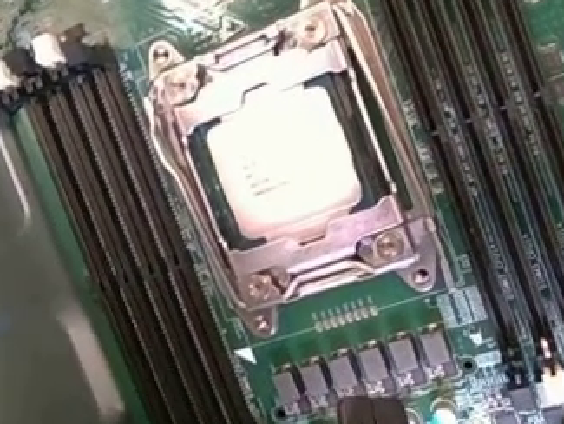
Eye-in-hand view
The depth at the surface at x=330, y=30 is 205 mm.
The distance of the socket at pixel x=288, y=162 from the surface at x=58, y=13 is about 96 mm.
From the viewpoint of this photo, the socket at pixel x=288, y=162 is 212 mm away.
Relative to the camera, the surface at x=273, y=364 sits at a depth of 232 mm.
From where the picture was taken, the surface at x=278, y=367 is about 231 mm away.
